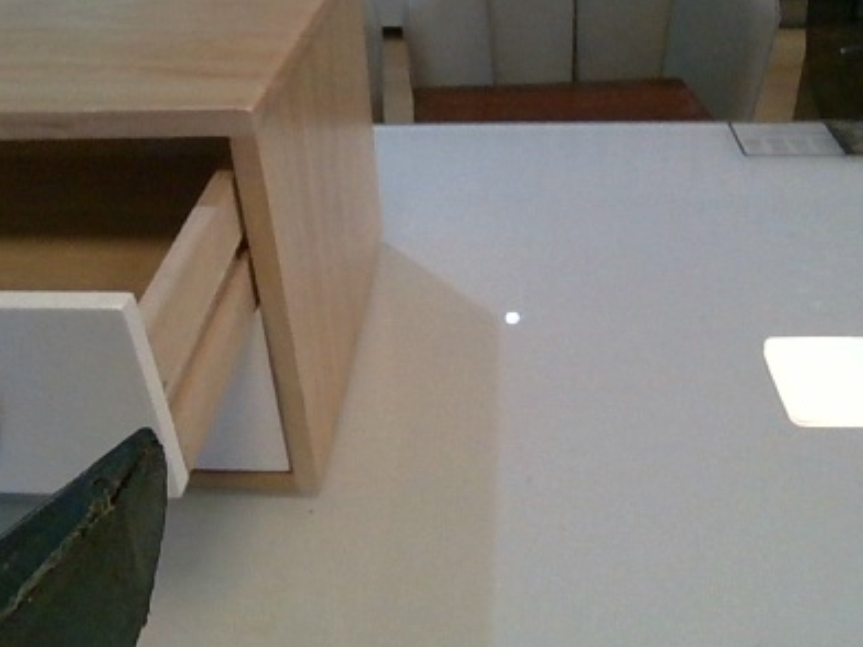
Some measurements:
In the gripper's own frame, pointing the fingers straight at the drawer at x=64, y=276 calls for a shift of 7.2in left and 5.1in down.
